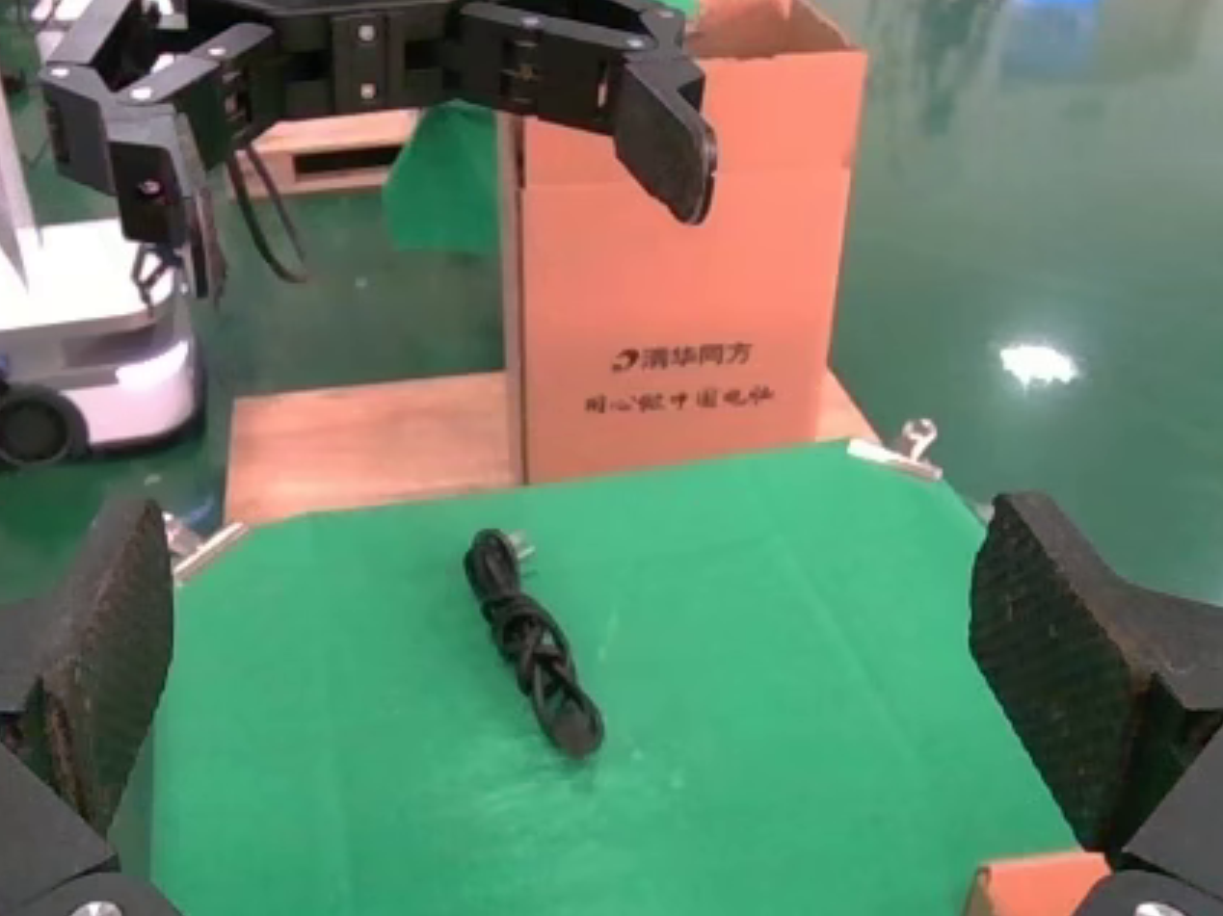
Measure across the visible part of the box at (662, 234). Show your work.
Actual span ≈ 35.4 cm
Endpoints: (514, 242), (843, 226)
Span in the image = √((843 - 514)² + (242 - 226)²) = 329 px
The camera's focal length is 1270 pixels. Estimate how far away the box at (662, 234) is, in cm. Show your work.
Depth = focal length × actual span / span in the image = 1270 × 35.4 / 329 = 136.7 cm
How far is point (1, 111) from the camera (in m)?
1.95
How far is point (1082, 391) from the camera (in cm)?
193.9
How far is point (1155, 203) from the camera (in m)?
2.48
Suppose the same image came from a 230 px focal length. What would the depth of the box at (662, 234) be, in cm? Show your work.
Depth = focal length × actual span / span in the image = 230 × 35.4 / 329 = 24.7 cm
